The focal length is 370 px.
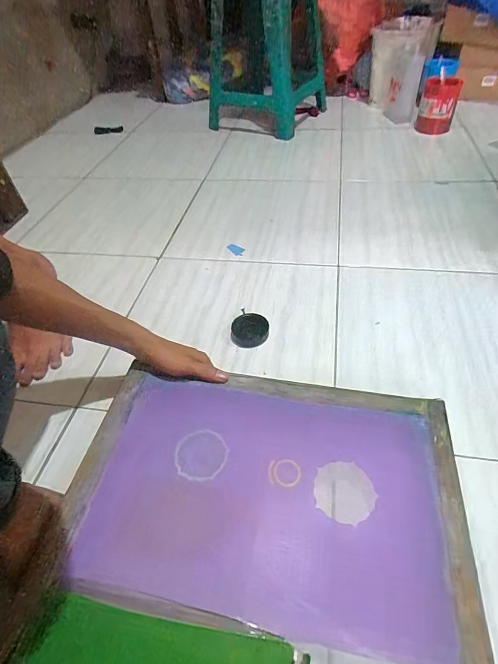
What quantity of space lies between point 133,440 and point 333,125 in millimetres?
1207

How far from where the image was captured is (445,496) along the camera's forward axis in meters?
0.424

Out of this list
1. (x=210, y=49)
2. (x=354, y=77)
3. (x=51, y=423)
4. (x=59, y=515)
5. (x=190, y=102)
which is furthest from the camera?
(x=354, y=77)

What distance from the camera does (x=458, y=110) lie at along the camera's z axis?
4.331 ft

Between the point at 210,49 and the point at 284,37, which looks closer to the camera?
the point at 284,37

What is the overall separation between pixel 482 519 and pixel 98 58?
6.566 ft

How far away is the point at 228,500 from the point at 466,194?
0.971 m

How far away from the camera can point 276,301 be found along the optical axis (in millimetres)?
737

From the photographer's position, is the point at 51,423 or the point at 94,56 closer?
the point at 51,423

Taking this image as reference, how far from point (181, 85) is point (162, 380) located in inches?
55.11

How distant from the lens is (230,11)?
107.2cm

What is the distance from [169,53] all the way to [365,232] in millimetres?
1057

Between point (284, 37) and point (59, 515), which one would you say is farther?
point (284, 37)

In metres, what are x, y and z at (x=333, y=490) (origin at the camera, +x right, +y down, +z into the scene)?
(0.099, 0.186, 0.438)

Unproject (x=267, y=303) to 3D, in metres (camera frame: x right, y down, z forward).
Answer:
(0.037, -0.057, 0.735)

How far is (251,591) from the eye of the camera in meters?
0.375

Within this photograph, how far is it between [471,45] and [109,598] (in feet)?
5.508

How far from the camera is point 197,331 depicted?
680 mm

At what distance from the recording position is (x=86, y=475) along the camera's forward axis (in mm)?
456

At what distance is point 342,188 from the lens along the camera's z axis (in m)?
1.023

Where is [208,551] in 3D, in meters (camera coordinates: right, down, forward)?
(-0.044, 0.237, 0.404)

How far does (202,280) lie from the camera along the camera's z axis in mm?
786

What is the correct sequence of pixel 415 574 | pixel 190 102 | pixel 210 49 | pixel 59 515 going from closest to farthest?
pixel 415 574 → pixel 59 515 → pixel 210 49 → pixel 190 102
